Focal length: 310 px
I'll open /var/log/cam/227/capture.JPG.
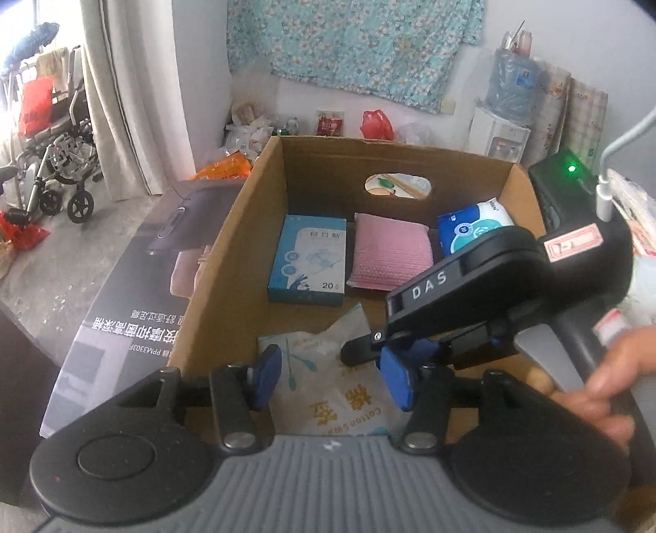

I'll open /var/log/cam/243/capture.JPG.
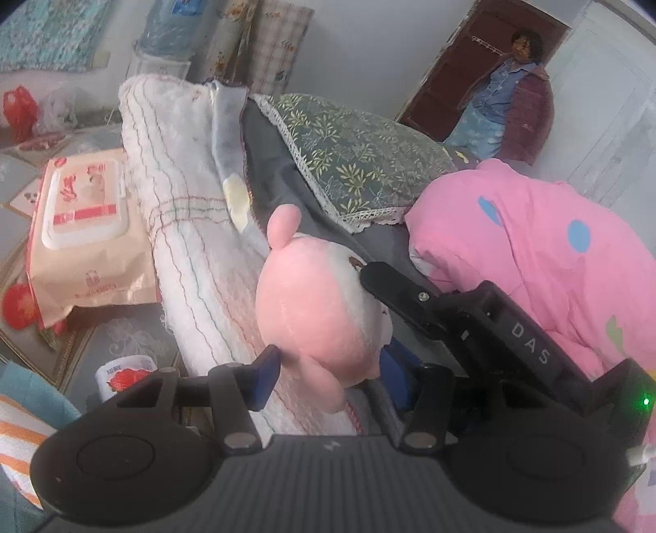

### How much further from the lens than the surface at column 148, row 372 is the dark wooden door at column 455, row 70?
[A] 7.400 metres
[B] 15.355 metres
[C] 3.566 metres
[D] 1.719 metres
[D] 1.719 metres

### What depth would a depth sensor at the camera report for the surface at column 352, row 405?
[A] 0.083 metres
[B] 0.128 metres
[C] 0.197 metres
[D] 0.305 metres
[C] 0.197 metres

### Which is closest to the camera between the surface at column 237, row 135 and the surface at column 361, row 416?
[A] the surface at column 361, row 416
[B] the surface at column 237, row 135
[A] the surface at column 361, row 416

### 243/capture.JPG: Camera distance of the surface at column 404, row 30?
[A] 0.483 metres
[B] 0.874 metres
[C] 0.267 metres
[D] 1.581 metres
[D] 1.581 metres

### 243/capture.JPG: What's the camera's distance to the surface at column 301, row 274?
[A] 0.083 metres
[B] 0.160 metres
[B] 0.160 metres

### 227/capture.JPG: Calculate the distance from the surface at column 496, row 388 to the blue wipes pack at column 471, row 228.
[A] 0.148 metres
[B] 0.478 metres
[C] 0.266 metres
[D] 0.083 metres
[C] 0.266 metres

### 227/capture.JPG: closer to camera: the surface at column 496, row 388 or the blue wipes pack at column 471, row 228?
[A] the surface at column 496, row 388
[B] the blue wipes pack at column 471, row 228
[A] the surface at column 496, row 388

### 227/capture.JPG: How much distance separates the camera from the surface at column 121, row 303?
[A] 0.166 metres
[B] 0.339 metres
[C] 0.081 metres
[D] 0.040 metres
[B] 0.339 metres

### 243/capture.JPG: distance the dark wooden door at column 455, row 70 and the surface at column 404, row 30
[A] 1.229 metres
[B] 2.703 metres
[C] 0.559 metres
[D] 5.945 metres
[C] 0.559 metres

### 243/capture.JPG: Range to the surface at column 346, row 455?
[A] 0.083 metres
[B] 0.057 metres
[B] 0.057 metres

